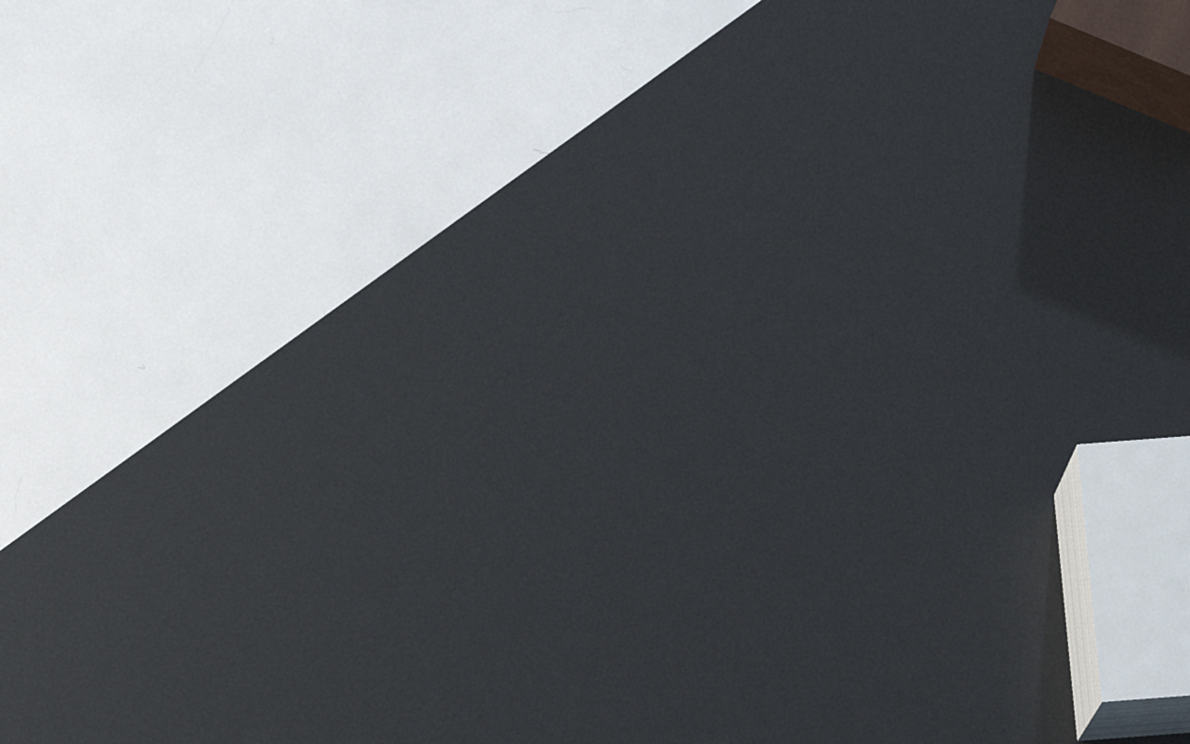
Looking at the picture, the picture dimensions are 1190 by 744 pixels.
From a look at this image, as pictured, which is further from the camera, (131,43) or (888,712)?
(131,43)

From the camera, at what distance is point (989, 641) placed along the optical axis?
41.98 inches

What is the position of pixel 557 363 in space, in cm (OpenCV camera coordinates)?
(-0.7, -0.2, 107.8)

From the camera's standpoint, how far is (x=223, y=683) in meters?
1.064

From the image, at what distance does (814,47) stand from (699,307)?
58 mm

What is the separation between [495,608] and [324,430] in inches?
1.93

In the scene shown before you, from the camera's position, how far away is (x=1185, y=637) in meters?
1.015

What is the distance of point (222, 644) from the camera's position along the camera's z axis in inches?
41.96

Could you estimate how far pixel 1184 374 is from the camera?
1.077 meters

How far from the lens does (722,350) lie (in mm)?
1078

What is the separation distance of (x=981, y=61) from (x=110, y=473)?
0.192 m

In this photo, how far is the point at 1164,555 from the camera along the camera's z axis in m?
1.018

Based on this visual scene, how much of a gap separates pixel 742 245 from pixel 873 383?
38 millimetres

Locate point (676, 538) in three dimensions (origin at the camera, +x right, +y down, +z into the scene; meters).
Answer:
(0.016, 0.033, 1.070)

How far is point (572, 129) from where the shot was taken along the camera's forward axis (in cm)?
137.2

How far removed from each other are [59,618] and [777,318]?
153 millimetres

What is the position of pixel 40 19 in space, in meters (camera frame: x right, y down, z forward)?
(-0.140, -0.089, 1.377)

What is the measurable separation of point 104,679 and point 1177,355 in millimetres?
220

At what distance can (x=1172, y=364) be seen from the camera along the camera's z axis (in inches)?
42.44

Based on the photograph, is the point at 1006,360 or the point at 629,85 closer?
the point at 1006,360
